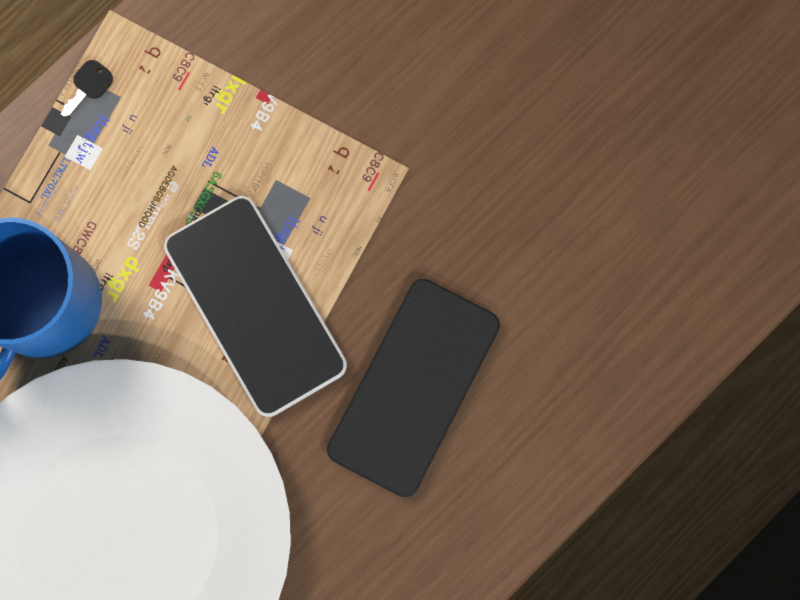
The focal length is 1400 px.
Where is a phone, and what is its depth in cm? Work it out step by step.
Position in the image: (413, 388)
Endpoints: (366, 478), (460, 296)
Size in the image = √((460 − 366)² + (478 − 296)²) = 205 px
True size ≈ 14.8 cm
Distance = focal length × true size / size in the image = 1400 × 14.8 / 205 = 101.1 cm
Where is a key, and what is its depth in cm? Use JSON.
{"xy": [89, 84], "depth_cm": 103.7}
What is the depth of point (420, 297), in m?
1.016
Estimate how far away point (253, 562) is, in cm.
98.1
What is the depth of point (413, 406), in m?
1.005
